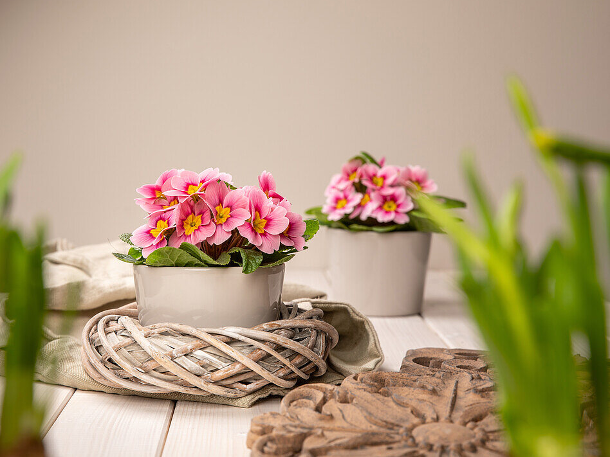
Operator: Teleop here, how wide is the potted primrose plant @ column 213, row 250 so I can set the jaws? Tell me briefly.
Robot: Approximately 15.0 centimetres.
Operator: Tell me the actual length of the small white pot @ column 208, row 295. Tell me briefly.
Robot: Looks like 11.5 centimetres.
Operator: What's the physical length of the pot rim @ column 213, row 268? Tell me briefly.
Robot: Approximately 11.8 centimetres.
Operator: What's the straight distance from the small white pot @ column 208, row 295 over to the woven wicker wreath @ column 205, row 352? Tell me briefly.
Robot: 5.3 centimetres
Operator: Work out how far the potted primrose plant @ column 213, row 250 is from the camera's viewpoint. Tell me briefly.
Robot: 69.1 centimetres, roughly.
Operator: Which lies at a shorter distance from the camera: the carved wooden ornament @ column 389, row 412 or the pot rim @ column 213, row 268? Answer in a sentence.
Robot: Pretty sure it's the carved wooden ornament.
